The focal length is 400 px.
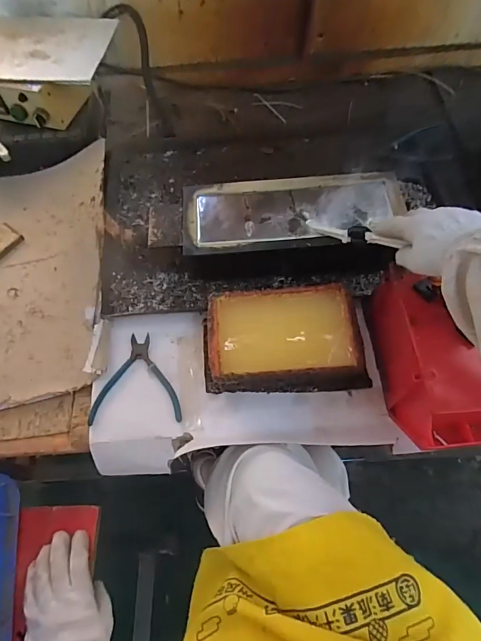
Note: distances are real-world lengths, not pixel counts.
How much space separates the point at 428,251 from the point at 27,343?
60.4 centimetres

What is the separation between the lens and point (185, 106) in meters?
0.901

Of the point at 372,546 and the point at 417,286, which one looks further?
the point at 417,286

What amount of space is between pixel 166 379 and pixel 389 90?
2.650ft

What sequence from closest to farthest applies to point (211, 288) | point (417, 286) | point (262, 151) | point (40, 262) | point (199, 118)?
point (417, 286) < point (211, 288) < point (40, 262) < point (262, 151) < point (199, 118)

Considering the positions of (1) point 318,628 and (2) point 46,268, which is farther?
(2) point 46,268

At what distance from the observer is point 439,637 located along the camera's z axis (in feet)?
1.271

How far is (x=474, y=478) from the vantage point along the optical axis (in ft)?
4.015

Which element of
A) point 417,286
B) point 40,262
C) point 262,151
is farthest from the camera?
point 262,151

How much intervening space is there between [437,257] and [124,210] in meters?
0.561

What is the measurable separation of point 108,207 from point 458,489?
129.3 centimetres

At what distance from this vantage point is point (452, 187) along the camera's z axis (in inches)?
30.34

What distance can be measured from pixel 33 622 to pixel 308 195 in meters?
0.693

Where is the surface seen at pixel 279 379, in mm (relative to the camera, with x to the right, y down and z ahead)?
(52, 80, 536)

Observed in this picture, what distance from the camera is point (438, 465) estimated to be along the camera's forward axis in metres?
1.278

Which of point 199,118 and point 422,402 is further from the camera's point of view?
point 199,118

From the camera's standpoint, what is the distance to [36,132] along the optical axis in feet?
2.657

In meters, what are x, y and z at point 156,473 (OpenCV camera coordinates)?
(-0.116, 0.211, 0.550)

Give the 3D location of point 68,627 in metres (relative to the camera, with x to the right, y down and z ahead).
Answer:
(-0.208, 0.373, 0.483)

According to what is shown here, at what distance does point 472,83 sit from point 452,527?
49.19 inches

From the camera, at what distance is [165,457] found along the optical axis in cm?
54.7

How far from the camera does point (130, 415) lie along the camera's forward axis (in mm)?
561

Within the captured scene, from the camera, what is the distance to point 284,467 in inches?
18.53
